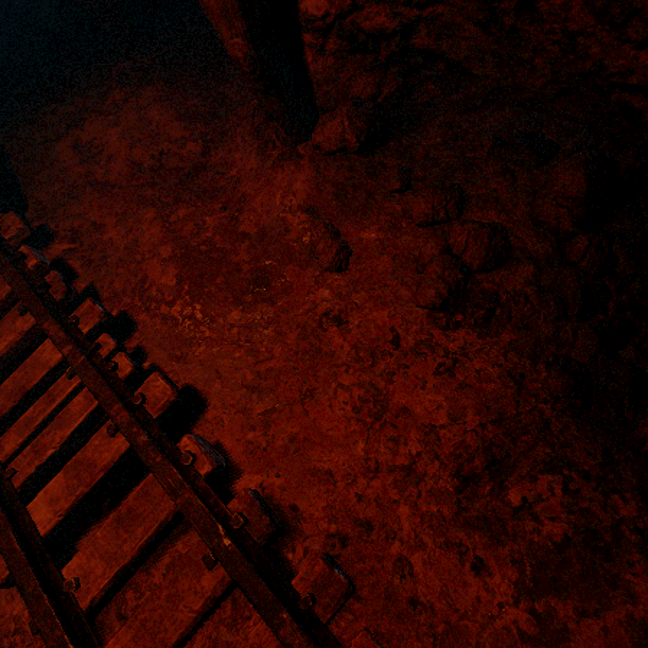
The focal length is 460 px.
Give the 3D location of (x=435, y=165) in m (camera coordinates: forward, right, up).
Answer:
(2.62, 0.64, 0.90)

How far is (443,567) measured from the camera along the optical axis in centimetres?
161

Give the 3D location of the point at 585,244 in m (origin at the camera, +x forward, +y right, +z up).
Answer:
(1.94, 1.15, 0.35)

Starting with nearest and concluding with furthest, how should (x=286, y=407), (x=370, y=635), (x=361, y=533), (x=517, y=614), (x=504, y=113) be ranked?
1. (x=517, y=614)
2. (x=370, y=635)
3. (x=361, y=533)
4. (x=286, y=407)
5. (x=504, y=113)

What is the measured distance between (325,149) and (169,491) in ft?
6.52

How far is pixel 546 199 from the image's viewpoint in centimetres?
201

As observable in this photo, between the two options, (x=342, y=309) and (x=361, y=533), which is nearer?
(x=361, y=533)

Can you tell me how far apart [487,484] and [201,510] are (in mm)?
1158

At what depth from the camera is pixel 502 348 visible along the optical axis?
6.54 ft

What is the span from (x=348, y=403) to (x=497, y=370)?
27.4 inches

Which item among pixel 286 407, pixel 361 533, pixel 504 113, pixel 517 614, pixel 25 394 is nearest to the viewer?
pixel 517 614

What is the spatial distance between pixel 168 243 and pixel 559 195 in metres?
2.34

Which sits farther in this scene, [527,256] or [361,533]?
[527,256]

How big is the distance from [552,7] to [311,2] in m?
1.13

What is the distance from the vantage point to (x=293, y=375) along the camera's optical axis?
2.36 metres

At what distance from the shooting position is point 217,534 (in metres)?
1.83

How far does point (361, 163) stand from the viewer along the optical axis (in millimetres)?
2768

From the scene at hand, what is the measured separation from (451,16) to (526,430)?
6.55ft

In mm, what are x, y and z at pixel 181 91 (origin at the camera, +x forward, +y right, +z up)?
(3886, -1106, 1826)

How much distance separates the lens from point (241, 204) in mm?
3027

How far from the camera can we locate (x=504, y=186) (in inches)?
89.9

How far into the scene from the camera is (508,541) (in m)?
1.60

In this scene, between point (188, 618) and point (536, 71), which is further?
point (536, 71)
